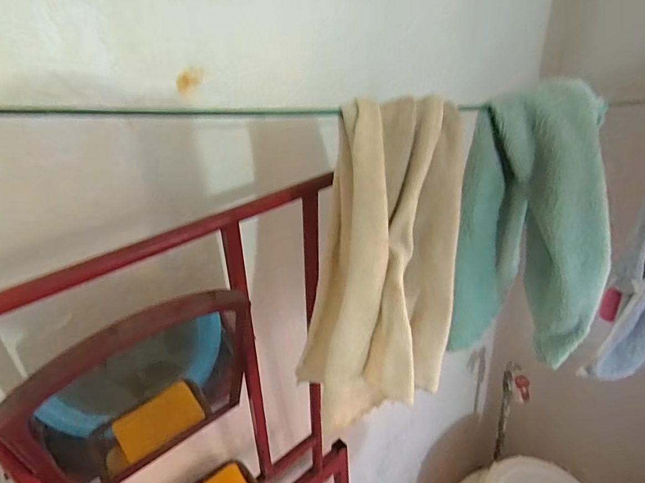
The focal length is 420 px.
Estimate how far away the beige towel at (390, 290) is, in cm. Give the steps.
Endpoints: (390, 101), (330, 442)
Real span ≈ 26.0 cm
Span in the image = √((390 - 330)² + (442 - 101)²) = 346 px
Distance = focal length · real span / span in the image = 420 · 26.0 / 346 = 31.6 cm
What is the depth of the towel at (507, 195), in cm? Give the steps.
Endpoints: (576, 79), (549, 367)
Real span ≈ 26.2 cm
Span in the image = √((576 - 549)² + (367 - 79)²) = 289 px
Distance = focal length · real span / span in the image = 420 · 26.2 / 289 = 38.1 cm
